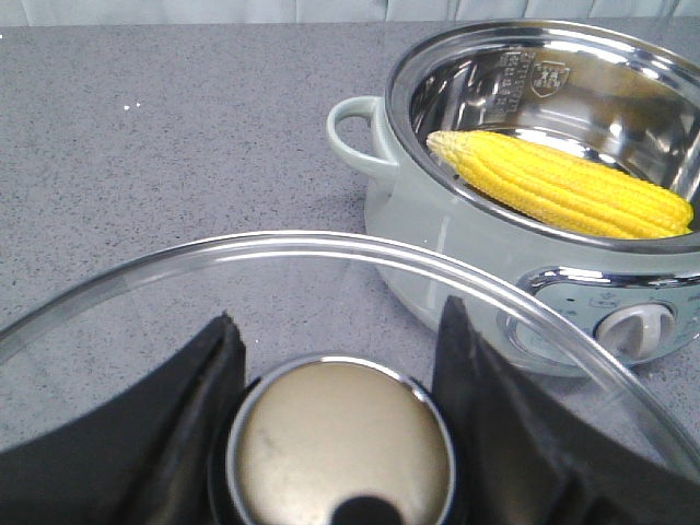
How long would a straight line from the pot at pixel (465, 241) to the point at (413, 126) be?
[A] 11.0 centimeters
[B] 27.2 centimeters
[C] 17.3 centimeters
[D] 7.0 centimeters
A
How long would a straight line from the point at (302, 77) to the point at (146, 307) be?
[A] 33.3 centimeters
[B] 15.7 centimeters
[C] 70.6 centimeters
A
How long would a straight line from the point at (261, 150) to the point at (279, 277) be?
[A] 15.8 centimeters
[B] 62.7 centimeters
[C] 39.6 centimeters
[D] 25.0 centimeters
A
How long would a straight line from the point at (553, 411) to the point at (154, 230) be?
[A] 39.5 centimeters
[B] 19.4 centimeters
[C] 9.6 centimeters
A
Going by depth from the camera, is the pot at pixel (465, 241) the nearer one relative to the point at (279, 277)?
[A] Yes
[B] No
A
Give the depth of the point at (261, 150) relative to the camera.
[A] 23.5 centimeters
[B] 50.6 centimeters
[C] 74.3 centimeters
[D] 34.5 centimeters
B
